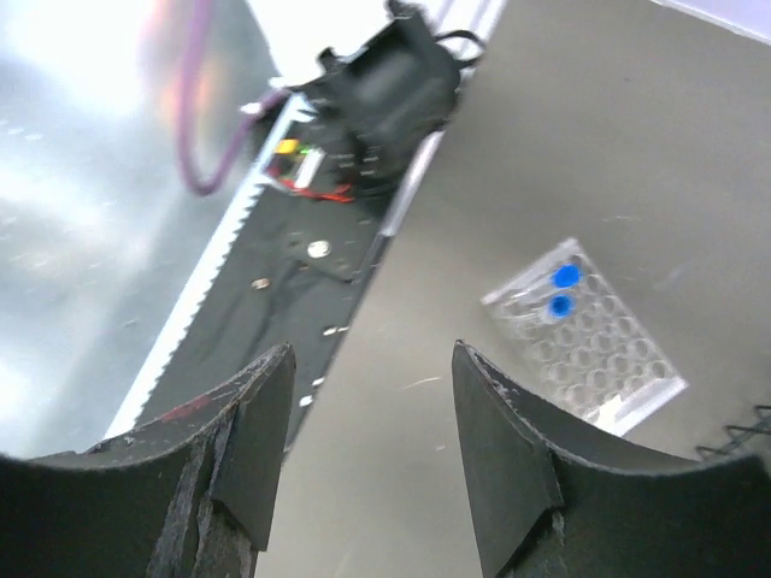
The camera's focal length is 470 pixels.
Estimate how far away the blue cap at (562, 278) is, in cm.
28.2
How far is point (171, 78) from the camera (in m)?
0.404
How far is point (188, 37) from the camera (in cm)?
41.1
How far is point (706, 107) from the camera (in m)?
0.403
